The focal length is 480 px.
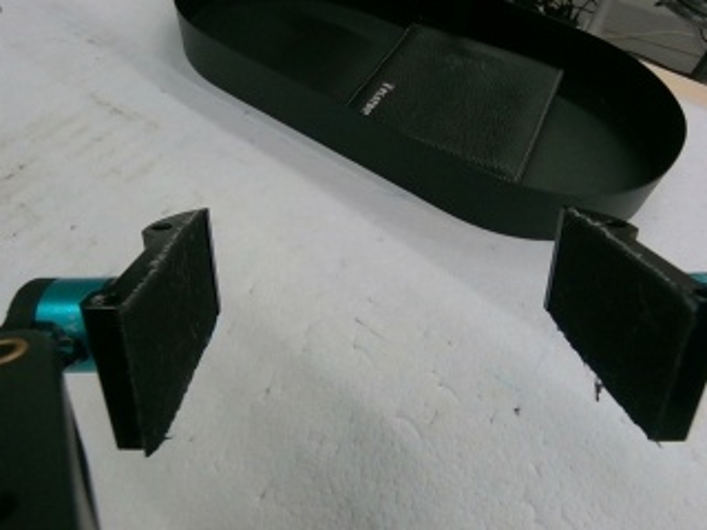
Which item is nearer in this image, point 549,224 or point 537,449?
point 537,449

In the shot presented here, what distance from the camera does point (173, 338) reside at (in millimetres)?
88

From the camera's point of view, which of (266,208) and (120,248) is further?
(266,208)

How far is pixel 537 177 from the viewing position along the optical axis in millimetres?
243

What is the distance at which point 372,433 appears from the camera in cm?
15.8

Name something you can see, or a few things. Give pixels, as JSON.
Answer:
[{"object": "tray", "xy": [582, 204]}]

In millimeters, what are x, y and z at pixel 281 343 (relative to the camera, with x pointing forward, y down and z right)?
(174, 28, -26)

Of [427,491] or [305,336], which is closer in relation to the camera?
[427,491]

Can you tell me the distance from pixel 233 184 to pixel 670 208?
0.22 meters

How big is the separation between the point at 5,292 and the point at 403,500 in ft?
0.52

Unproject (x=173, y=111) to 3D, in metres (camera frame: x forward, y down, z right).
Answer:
(0.247, -0.080, -0.094)

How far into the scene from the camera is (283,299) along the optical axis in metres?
0.18

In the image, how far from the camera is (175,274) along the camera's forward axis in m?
0.09

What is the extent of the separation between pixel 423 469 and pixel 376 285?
7.1cm

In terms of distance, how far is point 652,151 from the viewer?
25.5 cm

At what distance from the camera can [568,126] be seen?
0.890 feet

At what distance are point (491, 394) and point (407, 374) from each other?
0.03 meters

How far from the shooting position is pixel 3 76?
0.824ft
